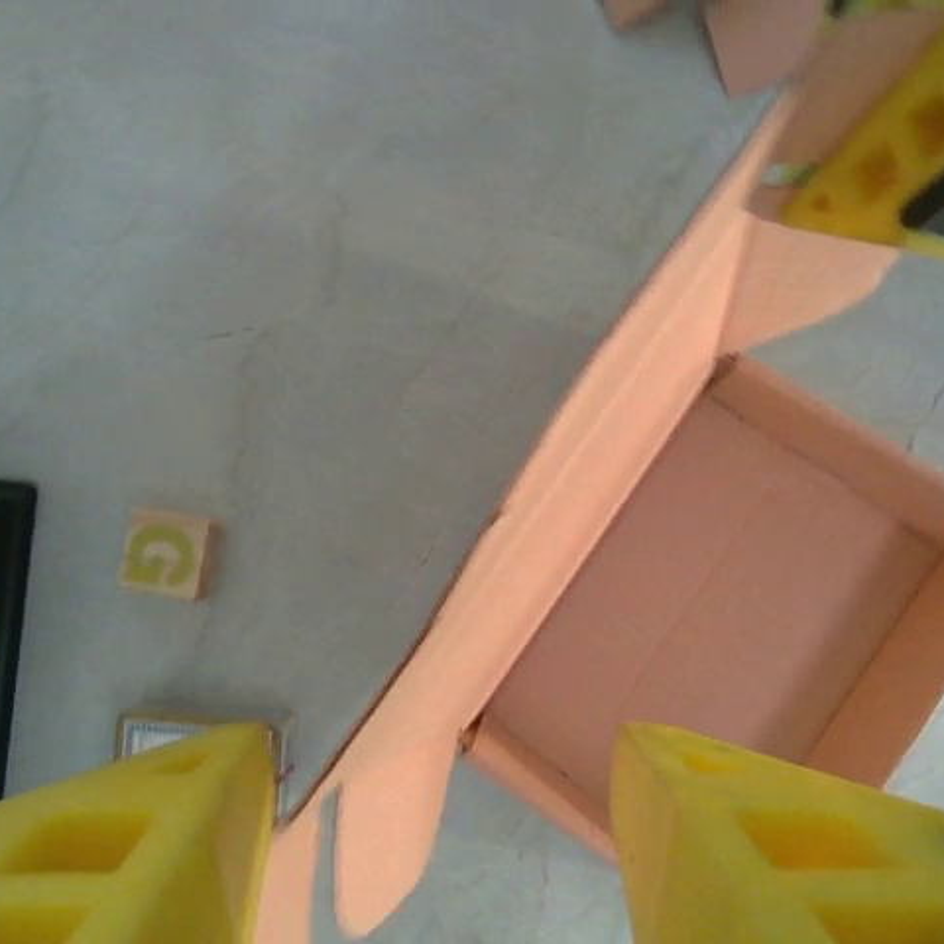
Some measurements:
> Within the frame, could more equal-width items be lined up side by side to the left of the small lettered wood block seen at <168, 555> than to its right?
no
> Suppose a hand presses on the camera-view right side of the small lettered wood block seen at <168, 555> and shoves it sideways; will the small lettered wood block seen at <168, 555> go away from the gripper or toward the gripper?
away from the gripper
